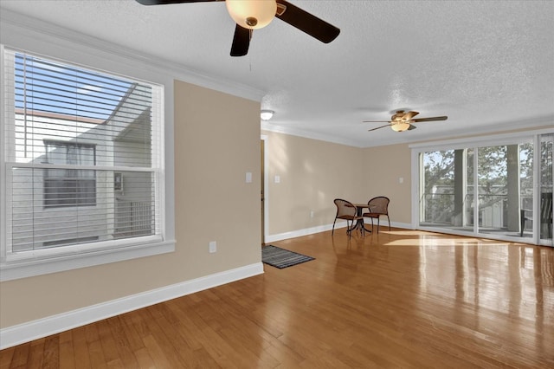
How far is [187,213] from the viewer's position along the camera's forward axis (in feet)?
9.14

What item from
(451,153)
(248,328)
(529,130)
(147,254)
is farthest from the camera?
(451,153)

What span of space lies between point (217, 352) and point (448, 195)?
248 inches

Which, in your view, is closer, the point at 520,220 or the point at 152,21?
the point at 152,21

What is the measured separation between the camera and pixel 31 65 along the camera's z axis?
2.01m

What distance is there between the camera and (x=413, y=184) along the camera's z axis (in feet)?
21.3

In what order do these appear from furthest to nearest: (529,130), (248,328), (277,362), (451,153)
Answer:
(451,153) → (529,130) → (248,328) → (277,362)

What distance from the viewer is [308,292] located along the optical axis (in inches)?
110

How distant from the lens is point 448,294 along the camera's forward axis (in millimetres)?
2727

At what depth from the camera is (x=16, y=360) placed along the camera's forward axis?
5.70 feet

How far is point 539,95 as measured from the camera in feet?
11.4

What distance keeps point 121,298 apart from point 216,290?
923mm

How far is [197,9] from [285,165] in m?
3.82

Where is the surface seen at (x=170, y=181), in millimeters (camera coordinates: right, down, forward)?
(-1113, -32, 2643)

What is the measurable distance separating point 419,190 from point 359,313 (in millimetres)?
5168

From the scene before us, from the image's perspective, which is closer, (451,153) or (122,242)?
(122,242)

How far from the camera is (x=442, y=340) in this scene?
193cm

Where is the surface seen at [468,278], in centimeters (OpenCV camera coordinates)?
(240, 118, 318)

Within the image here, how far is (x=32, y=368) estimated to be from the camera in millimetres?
1660

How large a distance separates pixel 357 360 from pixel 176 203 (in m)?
2.14

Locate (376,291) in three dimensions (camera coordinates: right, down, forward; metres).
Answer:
(1.11, 1.19, 2.82)

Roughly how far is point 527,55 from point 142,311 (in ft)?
14.3
